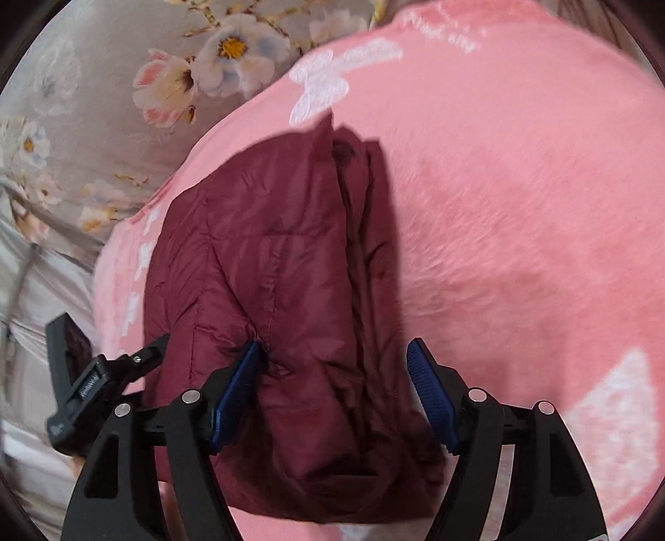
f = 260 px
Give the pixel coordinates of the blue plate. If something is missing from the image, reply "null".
null
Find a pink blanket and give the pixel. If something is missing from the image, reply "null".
(520,208)
